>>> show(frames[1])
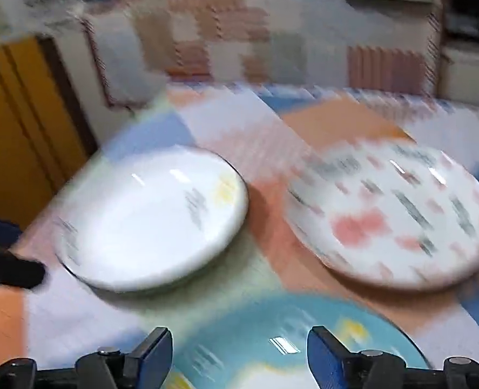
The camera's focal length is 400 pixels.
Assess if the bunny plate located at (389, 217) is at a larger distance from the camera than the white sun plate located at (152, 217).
no
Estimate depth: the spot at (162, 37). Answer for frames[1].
~142.9 cm
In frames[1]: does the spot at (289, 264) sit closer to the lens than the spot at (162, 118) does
yes
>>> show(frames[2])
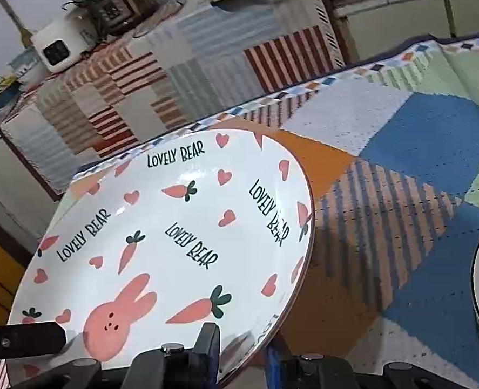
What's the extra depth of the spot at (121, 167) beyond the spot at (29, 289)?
~3.4 cm
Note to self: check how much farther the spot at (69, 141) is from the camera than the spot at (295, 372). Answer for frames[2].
~139.3 cm
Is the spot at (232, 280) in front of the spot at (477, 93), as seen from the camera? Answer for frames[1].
yes
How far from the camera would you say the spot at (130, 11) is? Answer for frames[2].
~134.0 cm
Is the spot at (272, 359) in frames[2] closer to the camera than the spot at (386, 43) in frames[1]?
yes
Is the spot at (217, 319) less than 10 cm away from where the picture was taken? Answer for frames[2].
no
